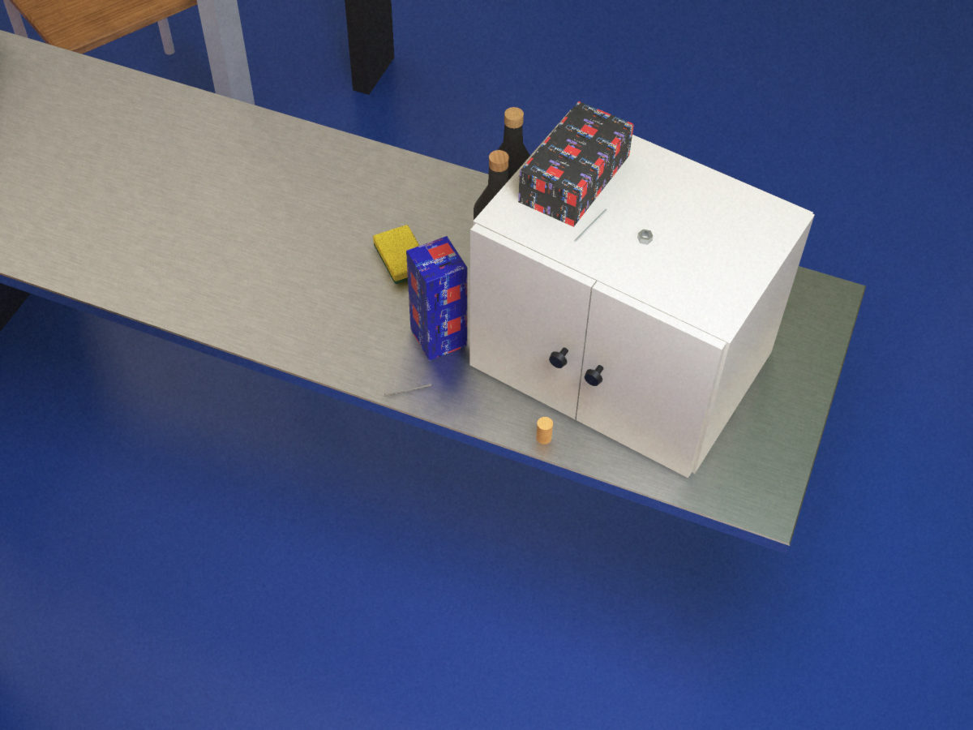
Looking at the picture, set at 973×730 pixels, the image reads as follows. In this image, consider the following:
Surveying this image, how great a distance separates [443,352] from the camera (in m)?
2.103

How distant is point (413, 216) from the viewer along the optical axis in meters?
2.294

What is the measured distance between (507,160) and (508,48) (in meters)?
1.799

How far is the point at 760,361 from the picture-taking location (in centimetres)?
205.2

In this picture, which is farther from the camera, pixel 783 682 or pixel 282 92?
pixel 282 92

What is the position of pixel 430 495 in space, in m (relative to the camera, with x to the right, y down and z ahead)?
(-0.120, 0.280, 2.770)

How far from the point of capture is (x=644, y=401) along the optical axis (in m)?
1.894

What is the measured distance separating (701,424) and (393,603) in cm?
99.5

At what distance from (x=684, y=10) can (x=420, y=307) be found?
2094mm

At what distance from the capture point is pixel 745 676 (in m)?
2.531

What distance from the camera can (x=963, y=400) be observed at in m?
2.939

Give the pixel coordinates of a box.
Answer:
(575,163)

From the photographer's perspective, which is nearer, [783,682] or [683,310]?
[683,310]

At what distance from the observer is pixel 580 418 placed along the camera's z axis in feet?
6.626

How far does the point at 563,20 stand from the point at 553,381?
2024 mm

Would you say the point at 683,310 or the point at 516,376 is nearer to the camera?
the point at 683,310

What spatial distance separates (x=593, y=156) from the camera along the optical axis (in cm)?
183.2

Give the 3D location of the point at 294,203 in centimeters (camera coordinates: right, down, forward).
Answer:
(-34.5, -29.1, 231.0)
